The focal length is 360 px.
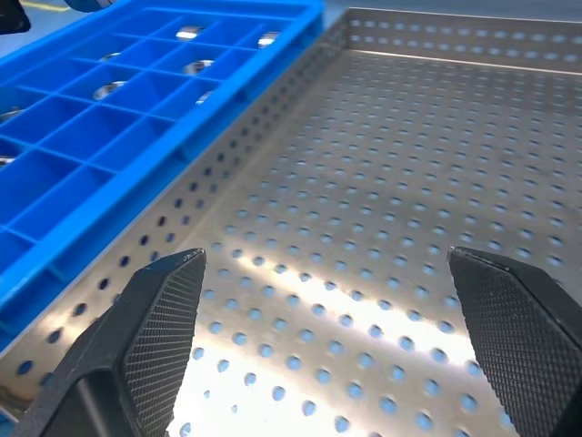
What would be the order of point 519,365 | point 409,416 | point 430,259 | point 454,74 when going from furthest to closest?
point 454,74 > point 430,259 > point 409,416 > point 519,365

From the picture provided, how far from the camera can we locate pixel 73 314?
20.1cm

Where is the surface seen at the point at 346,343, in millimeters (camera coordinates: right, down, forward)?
(34, 70, 203)

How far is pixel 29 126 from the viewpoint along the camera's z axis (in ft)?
1.09

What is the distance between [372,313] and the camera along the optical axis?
213 millimetres

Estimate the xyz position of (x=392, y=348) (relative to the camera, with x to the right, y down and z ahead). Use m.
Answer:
(0.058, 0.072, 0.198)

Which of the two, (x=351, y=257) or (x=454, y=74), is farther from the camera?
(x=454, y=74)

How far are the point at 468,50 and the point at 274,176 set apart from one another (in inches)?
10.80

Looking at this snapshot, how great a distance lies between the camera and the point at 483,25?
37.4cm

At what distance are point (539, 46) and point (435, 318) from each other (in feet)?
1.08

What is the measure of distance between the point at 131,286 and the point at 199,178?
0.21 meters

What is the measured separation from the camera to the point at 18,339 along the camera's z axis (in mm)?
180

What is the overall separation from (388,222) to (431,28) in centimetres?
27.0

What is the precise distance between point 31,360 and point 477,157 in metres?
0.34

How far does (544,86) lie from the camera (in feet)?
1.16

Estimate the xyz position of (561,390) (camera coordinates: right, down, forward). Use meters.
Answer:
(0.048, 0.030, 0.062)

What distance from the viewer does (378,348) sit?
199 mm

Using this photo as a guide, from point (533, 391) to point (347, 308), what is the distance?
0.15 metres

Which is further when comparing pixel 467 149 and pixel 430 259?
pixel 467 149

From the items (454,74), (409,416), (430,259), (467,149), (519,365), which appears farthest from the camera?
(454,74)

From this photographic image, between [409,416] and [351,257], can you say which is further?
[351,257]

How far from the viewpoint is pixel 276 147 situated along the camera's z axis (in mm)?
336

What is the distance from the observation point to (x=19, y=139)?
324 millimetres
